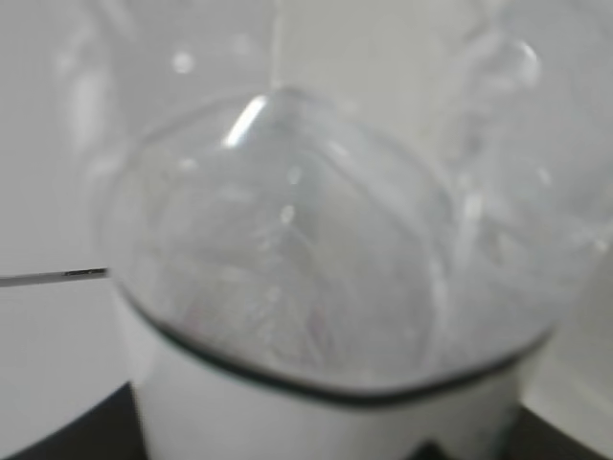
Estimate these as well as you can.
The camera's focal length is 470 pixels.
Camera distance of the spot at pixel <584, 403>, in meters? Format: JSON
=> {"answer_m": 0.218}
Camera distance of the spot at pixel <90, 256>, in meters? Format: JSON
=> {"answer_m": 0.363}
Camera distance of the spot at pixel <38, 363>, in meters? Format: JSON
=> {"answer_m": 0.360}
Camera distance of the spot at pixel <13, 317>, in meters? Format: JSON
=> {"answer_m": 0.353}
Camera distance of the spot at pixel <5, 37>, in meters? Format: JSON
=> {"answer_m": 0.339}
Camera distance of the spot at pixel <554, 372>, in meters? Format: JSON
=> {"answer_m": 0.235}
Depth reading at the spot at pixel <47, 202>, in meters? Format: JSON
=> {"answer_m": 0.352}
